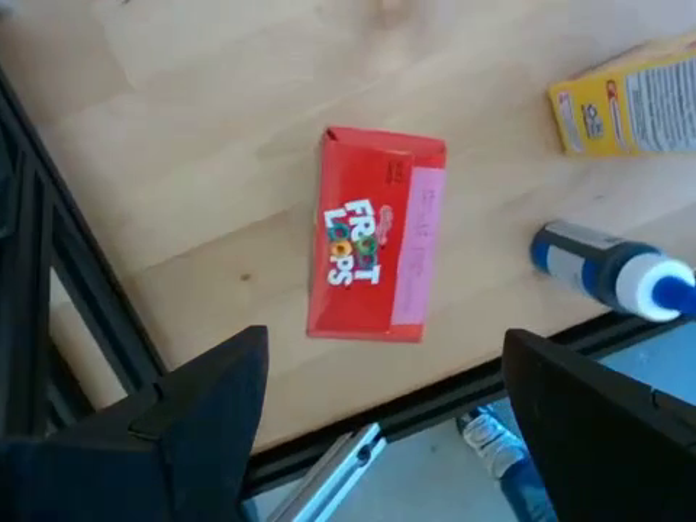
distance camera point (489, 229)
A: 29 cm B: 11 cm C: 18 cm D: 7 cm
A

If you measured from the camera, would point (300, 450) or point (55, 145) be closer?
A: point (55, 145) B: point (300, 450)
A

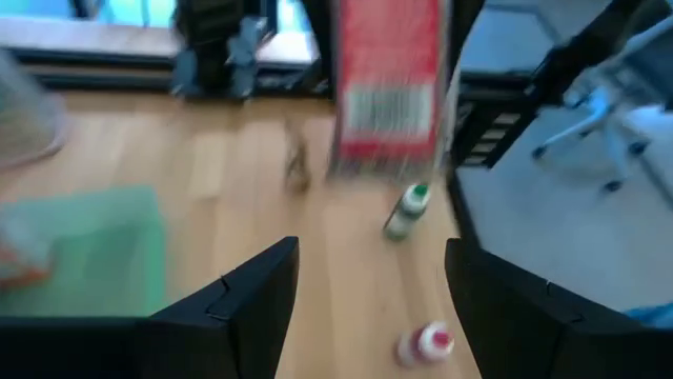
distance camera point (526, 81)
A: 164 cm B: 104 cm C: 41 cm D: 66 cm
D

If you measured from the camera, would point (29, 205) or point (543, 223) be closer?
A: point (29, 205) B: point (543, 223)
A

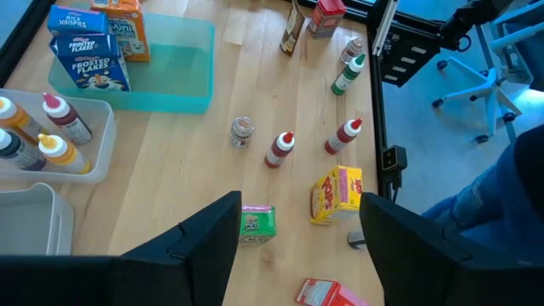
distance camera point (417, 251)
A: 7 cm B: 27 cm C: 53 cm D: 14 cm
A

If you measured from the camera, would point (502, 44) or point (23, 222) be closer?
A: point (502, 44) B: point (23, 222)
B

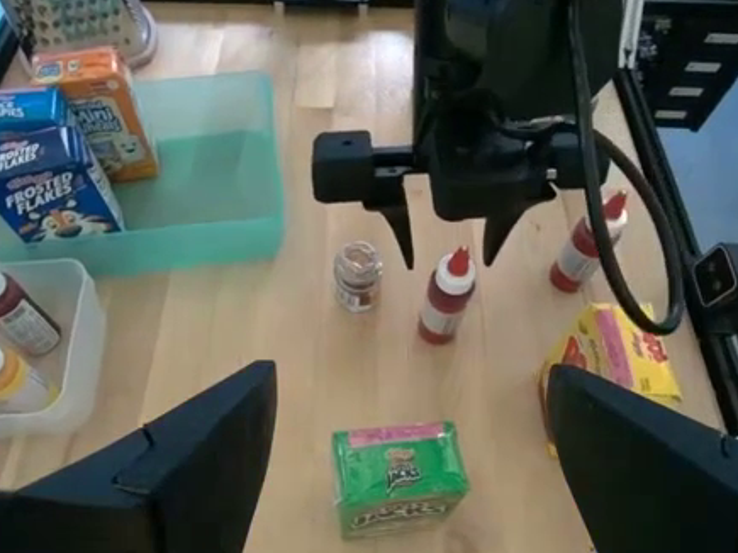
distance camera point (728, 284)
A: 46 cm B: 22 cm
A

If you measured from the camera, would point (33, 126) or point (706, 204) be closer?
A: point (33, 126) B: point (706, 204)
A

